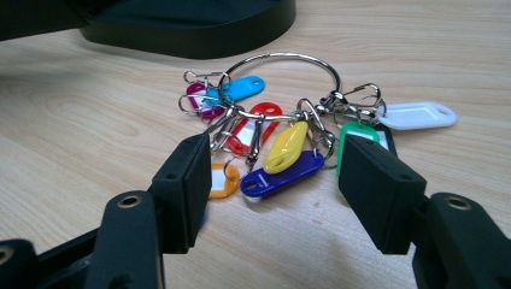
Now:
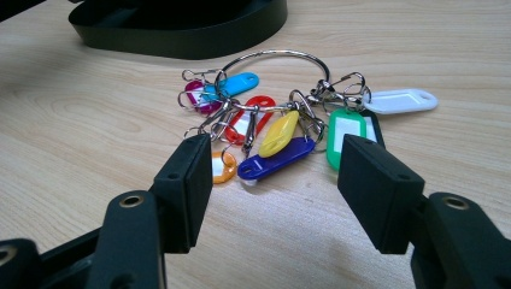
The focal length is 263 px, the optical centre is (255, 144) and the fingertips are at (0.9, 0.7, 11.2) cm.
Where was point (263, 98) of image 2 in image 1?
[268, 105]
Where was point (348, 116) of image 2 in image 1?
[361, 130]
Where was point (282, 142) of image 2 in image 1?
[290, 158]
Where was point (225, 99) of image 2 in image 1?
[229, 105]
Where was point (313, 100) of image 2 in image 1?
[323, 110]
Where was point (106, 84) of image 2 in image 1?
[104, 82]
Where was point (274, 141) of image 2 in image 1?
[281, 156]
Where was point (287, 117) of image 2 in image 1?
[295, 128]
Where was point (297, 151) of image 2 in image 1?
[305, 167]
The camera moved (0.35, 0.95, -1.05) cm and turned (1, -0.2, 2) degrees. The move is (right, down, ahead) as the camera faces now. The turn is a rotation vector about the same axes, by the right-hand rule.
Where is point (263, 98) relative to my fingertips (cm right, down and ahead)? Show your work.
In image 1: (268, 105)
Lens distortion: small
With the camera's turn undone = (268, 105) rotated by (-1, 0.2, -2) degrees = (268, 109)
Disparity in y = 109 - 98 = 11 px
Pixels from centre = 109 - 144 = -35 px
Depth = (focal length · move down - pixels from centre · move ahead) / disparity = (263 · 0.95 - (-35) · (-1.05)) / 11 = (249.85 - 36.75) / 11 = 213.1 / 11 = 19.4 cm
Right of the camera = (x - centre x) · depth / focal length = (263 - 255) · 19.4 / 263 = 0.6 cm
Down from the camera = (y - centre y) · depth / focal length = (98 - 144) · 19.4 / 263 = -3.4 cm
From the fingertips = (right, down, depth) - fingertips = (0.6, -3.4, 19.4) - (0.9, 0.7, 11.2) = (-0.3, -4.1, 8.2) cm
Between the fingers? no
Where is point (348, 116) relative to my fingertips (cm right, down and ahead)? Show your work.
In image 1: (361, 130)
Lens distortion: small
With the camera's turn undone = (361, 130) rotated by (-1, 0.2, -2) degrees = (361, 131)
Disparity in y = 131 - 116 = 15 px
Pixels from centre = 131 - 144 = -13 px
Depth = (focal length · move down - pixels from centre · move ahead) / disparity = (263 · 0.95 - (-13) · (-1.05)) / 15 = (249.85 - 13.65) / 15 = 236.2 / 15 = 15.7 cm
Right of the camera = (x - centre x) · depth / focal length = (348 - 255) · 15.7 / 263 = 5.6 cm
Down from the camera = (y - centre y) · depth / focal length = (116 - 144) · 15.7 / 263 = -1.7 cm
From the fingertips = (right, down, depth) - fingertips = (5.6, -1.7, 15.7) - (0.9, 0.7, 11.2) = (4.7, -2.4, 4.5) cm
Between the fingers? no
